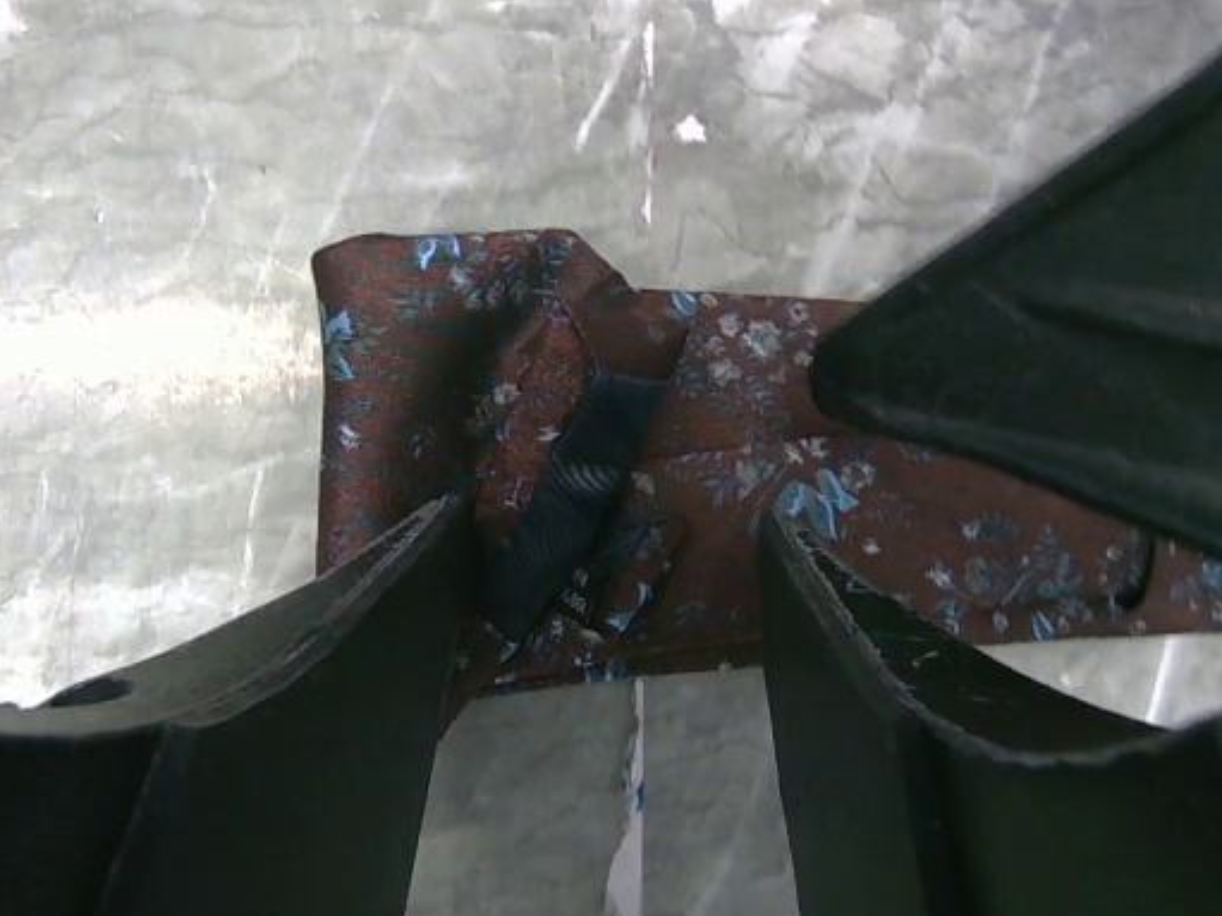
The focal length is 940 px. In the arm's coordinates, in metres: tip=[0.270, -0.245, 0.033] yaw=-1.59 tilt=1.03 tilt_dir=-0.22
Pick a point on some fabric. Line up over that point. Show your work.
Fabric: pixel (625, 426)
Going straight down, the gripper lands at: (595, 530)
Error right in the picture: about 0.005 m
Error up in the picture: about 0.017 m
Picture right, in the arm's axes = (cos(yaw), sin(yaw)) = (cos(-1.59), sin(-1.59)) = (-0.019, -1.000)
Picture up, in the arm's axes = (-sin(yaw), cos(yaw)) = (1.000, -0.019)
Move = error right * picture right + error up * picture up = 0.005 * (-0.019, -1.000) + 0.017 * (1.000, -0.019) = (0.017, -0.005) m
New position = tip + move = (0.270, -0.245) + (0.017, -0.005) = (0.287, -0.250) m
Distance to move = sqrt(0.017^2 + (-0.005)^2) = 0.018 m
Already lined up (within 0.02 m)? 0.018 < 0.02, so yes
